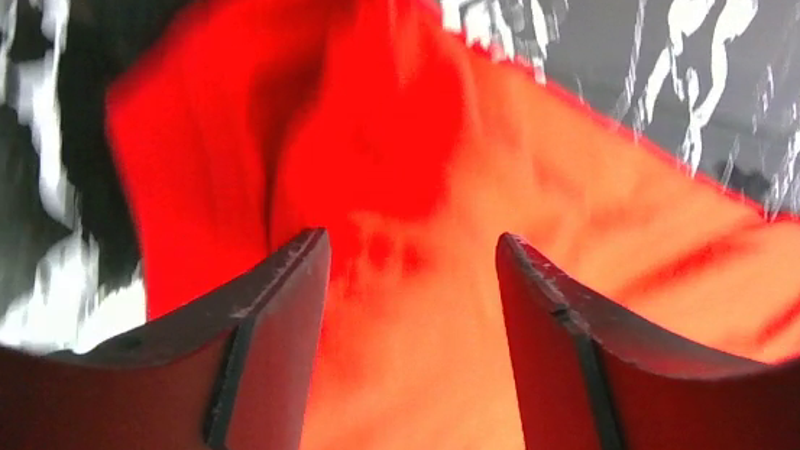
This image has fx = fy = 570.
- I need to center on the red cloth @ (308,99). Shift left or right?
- Left
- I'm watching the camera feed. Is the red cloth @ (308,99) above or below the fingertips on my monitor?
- Above
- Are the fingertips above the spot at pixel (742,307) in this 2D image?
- Yes
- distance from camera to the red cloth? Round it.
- 14 cm
